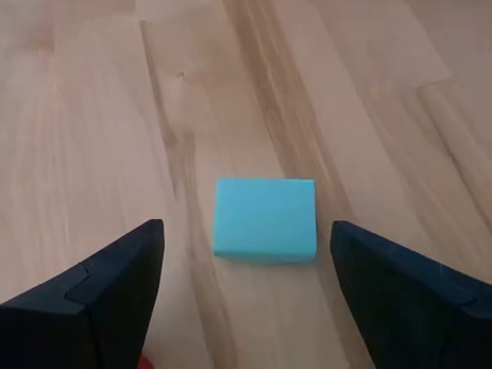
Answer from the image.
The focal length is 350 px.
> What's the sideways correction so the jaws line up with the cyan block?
0.8 cm to the right
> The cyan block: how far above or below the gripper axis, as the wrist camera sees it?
0.1 cm up
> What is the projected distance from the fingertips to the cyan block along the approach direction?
1.5 cm
